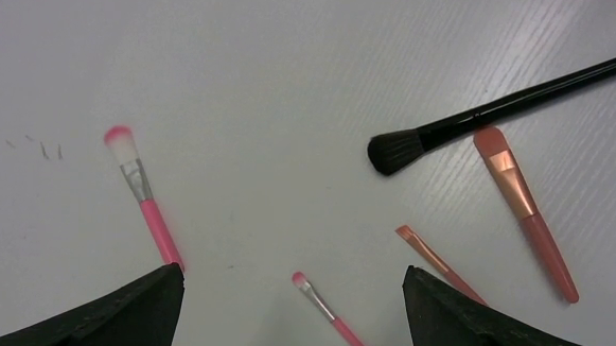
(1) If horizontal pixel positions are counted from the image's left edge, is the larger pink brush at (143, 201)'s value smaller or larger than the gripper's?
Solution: Smaller.
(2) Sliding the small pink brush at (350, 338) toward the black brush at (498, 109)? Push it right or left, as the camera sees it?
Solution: Right.
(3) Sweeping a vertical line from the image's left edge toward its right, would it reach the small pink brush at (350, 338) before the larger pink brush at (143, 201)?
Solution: No.
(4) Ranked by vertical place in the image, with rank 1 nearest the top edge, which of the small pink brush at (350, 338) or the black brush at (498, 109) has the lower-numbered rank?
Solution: The black brush.
